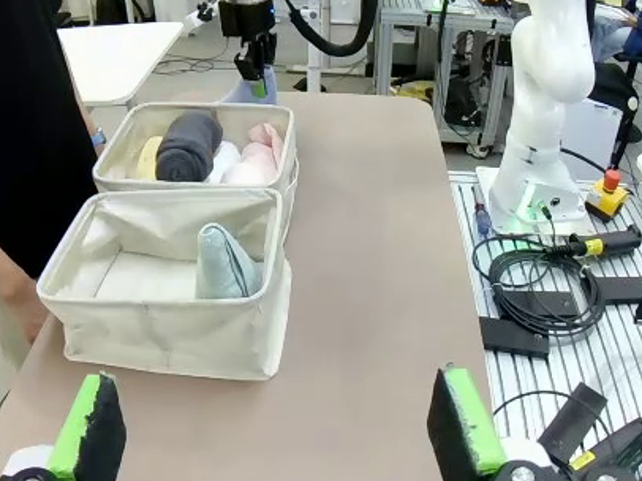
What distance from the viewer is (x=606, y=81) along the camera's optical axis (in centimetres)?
230.3

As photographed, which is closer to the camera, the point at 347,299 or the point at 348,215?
the point at 347,299

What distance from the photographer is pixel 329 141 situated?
1113 mm

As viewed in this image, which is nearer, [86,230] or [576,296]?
[86,230]

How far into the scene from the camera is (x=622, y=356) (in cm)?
89.5

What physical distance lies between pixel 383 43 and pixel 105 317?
226.5cm

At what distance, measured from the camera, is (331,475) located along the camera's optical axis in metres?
0.588

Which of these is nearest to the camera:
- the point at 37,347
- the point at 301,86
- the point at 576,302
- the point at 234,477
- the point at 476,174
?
the point at 234,477

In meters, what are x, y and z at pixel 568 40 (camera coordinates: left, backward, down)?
(-0.442, -0.904, -0.346)

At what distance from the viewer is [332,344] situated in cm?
73.0

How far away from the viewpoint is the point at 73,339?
673 millimetres

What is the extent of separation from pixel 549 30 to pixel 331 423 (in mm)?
748

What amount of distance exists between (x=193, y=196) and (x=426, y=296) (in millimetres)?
352

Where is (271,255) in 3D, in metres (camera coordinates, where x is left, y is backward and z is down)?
(0.057, -0.652, 0.017)

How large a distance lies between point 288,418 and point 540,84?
2.433ft

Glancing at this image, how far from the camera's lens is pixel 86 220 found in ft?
2.466

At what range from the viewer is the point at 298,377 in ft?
2.249

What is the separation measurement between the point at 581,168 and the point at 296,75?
2.141 meters

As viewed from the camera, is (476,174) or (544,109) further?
(476,174)

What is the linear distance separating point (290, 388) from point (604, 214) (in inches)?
33.99

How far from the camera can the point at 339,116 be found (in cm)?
119.8

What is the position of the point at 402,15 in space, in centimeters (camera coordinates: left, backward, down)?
(-34.6, -220.2, -91.3)

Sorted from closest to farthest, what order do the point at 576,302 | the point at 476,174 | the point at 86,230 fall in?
the point at 86,230 < the point at 576,302 < the point at 476,174
